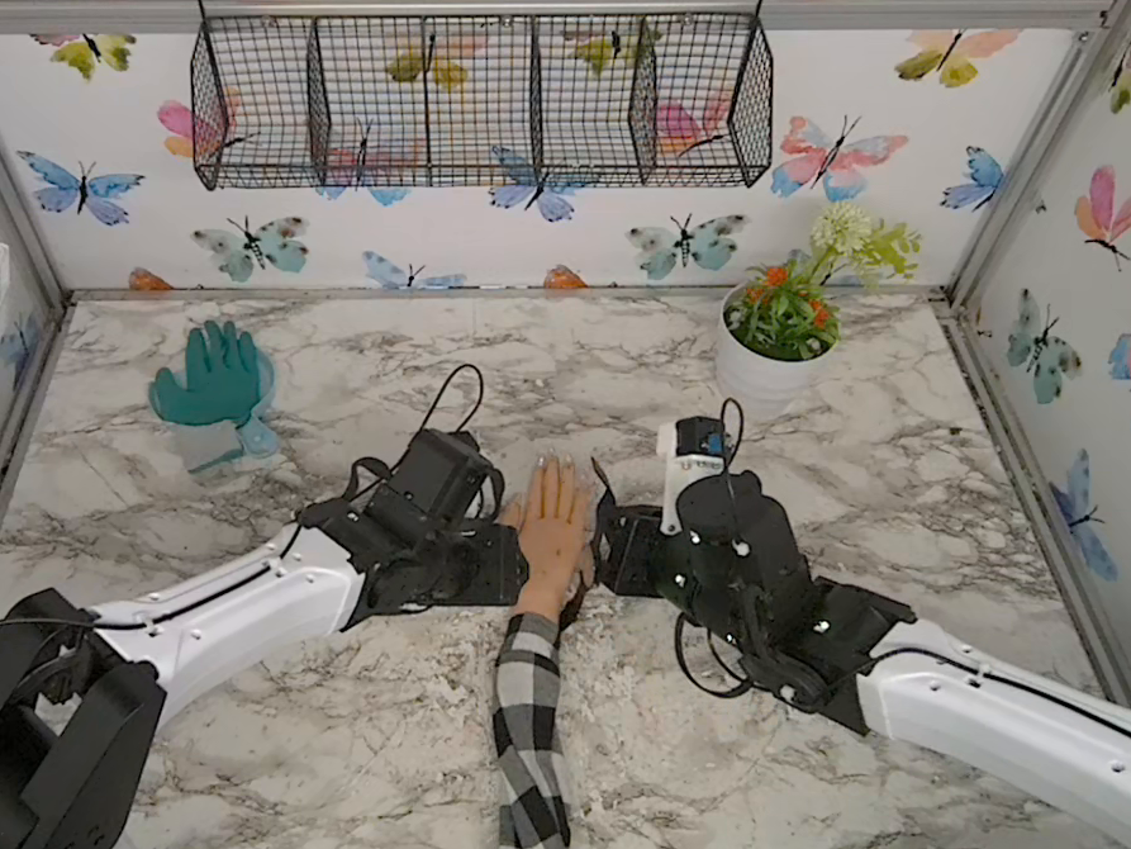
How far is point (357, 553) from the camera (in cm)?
62.2
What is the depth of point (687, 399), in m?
1.13
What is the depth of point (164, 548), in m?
1.00
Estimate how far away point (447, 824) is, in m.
0.83
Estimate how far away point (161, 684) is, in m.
0.47
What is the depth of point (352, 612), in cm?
62.1
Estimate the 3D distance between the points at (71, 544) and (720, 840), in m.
0.70
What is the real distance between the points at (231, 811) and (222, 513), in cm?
30.9
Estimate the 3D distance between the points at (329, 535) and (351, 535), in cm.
1.9
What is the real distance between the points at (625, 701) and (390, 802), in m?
0.23
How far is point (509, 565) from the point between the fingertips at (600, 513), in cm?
9.8
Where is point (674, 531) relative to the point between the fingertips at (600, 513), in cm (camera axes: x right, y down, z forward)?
4.2, 0.0, -9.8
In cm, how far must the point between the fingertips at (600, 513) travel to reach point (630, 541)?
11.0
